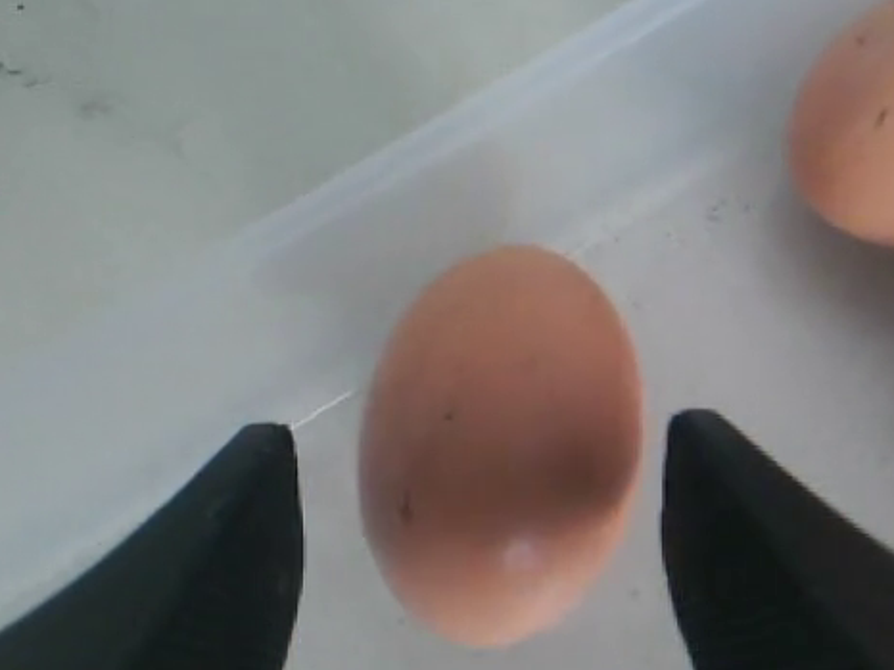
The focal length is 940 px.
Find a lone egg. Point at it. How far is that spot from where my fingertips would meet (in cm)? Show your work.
Where the fingertips would meet: pixel (479, 489), depth ≈ 12.0 cm
Lone egg: pixel (497, 442), depth ≈ 12.1 cm
Forward = object depth - fingertip depth = 12.1 - 12.0 = 0.1 cm
Right of the fingertips ≈ 0.2 cm
Down from the fingertips ≈ -0.6 cm
Straight-line distance = √(forward² + right² + down²) = √(0.1² + 0.2² + (-0.6)²) = 0.6 cm
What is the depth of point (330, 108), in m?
0.207
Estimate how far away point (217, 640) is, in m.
0.087
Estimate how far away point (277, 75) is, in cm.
21.3
